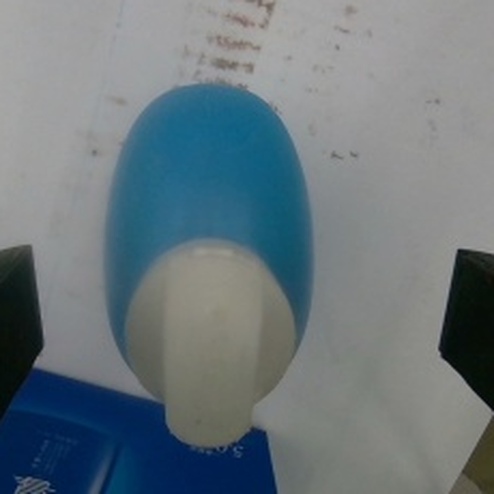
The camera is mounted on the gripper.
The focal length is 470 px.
Does the white cap at pixel (211, 318) span less than 2 inches in width? Answer: yes
To head to the white cap at pixel (211, 318), should the bottle at pixel (207, 226) move down or up in the image? Answer: down
